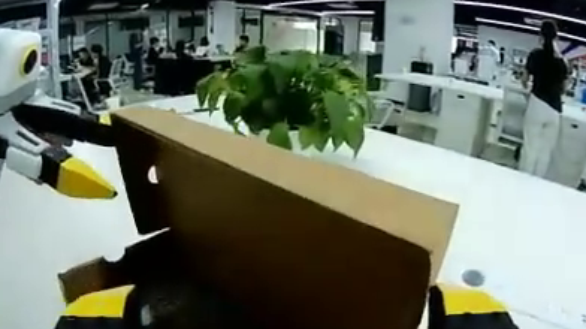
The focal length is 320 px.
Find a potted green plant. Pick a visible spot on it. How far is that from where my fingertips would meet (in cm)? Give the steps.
Where the fingertips would meet: pixel (308, 282), depth ≈ 12.8 cm
Potted green plant: pixel (292, 91), depth ≈ 58.0 cm
Ahead = object depth − fingertip depth = 58.0 − 12.8 = 45.2 cm
Right of the fingertips ≈ 0.7 cm
Down from the fingertips ≈ -17.0 cm
Straight-line distance = √(ahead² + right² + down²) = √(45.2² + 0.7² + (-17.0)²) = 48.3 cm
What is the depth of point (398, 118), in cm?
416.2
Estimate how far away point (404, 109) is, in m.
4.358
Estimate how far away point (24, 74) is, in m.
0.190
